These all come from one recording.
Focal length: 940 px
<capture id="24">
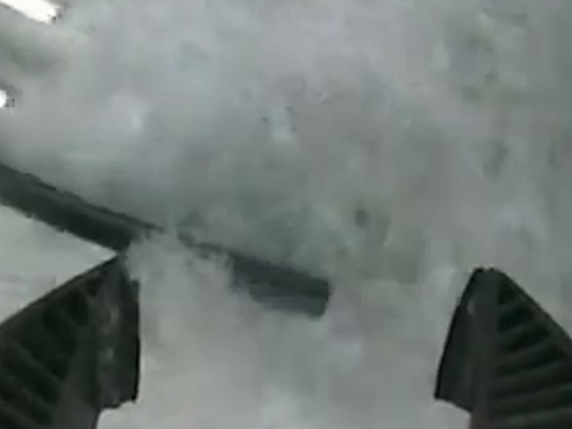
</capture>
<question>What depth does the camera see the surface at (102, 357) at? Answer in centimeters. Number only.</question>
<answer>11</answer>
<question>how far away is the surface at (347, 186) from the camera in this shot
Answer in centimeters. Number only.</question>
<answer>14</answer>
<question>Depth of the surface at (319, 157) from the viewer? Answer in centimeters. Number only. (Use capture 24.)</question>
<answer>14</answer>
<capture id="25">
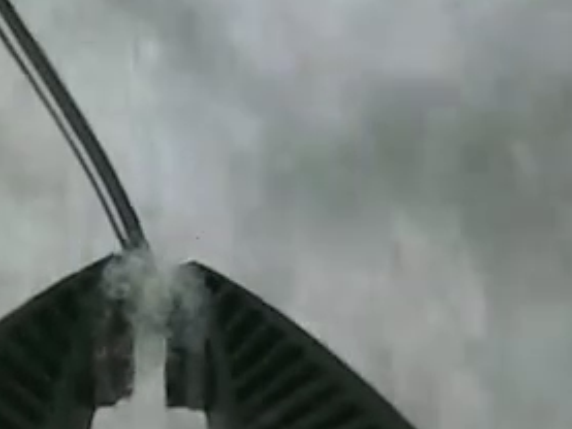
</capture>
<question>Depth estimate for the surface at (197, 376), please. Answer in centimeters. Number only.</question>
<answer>12</answer>
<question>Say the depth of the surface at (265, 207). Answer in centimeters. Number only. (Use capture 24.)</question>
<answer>14</answer>
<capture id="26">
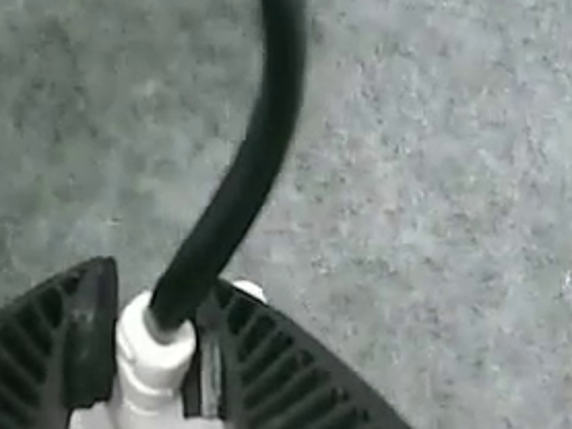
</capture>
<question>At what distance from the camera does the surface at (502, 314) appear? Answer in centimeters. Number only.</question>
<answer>22</answer>
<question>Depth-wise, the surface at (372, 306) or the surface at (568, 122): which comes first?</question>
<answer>surface at (372, 306)</answer>
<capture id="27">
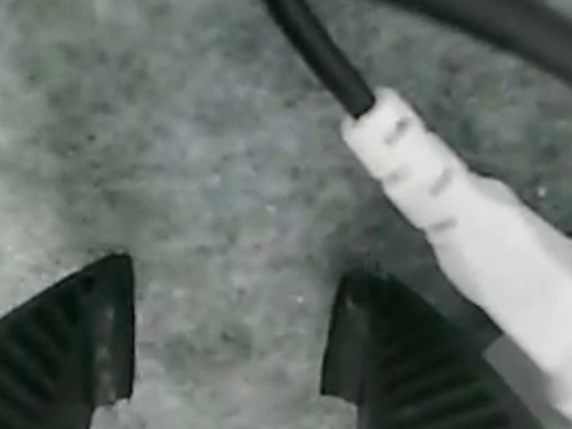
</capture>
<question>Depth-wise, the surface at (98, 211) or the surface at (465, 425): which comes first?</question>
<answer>surface at (465, 425)</answer>
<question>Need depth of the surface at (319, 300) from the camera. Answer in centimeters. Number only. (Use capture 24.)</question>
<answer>15</answer>
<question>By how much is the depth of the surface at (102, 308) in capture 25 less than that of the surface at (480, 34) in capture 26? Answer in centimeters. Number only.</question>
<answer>12</answer>
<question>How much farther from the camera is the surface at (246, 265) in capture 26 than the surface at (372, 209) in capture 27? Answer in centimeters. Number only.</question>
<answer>8</answer>
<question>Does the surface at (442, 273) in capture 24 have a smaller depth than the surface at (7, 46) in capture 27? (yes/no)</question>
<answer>no</answer>
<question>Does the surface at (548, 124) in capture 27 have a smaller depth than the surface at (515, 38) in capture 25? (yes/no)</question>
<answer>yes</answer>
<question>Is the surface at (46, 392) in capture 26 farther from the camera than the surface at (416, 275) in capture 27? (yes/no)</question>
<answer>no</answer>
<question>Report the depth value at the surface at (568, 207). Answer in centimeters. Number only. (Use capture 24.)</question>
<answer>15</answer>
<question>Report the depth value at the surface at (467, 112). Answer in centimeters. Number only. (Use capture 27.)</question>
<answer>11</answer>
